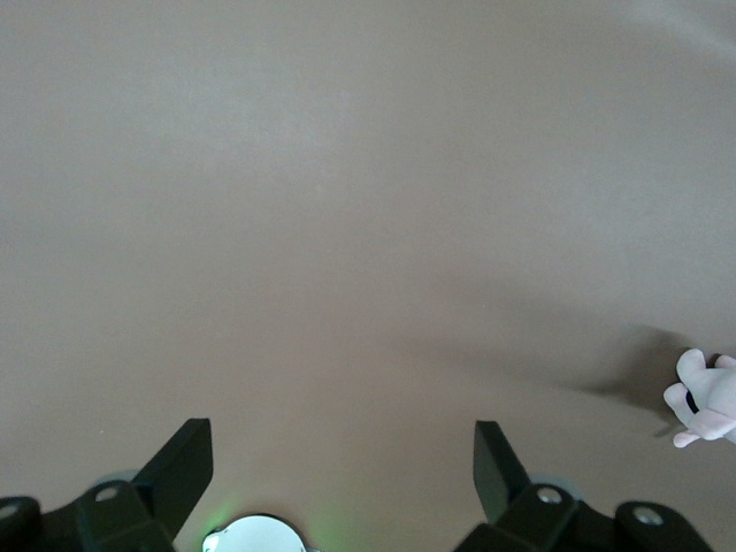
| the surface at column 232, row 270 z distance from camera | 61.8 centimeters |
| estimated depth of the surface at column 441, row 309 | 61.5 centimeters |
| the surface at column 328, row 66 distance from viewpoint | 56.3 centimeters |
